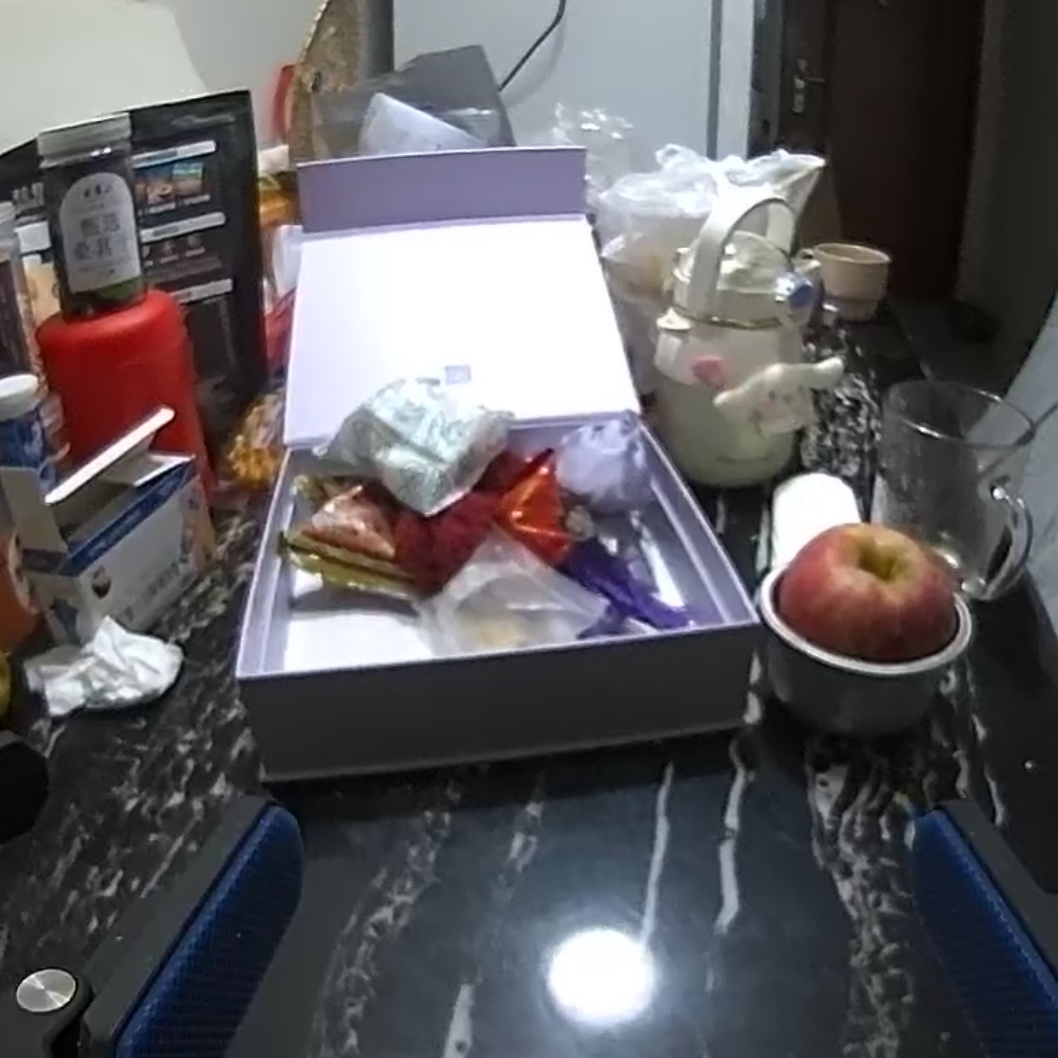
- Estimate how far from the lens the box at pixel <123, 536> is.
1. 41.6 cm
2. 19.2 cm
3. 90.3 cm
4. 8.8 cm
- 1
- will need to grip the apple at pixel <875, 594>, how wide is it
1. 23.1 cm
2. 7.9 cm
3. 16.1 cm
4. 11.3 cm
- 2
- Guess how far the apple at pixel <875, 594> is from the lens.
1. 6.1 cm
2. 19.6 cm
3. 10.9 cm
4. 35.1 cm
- 4
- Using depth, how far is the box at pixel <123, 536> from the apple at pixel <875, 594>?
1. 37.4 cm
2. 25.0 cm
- 1
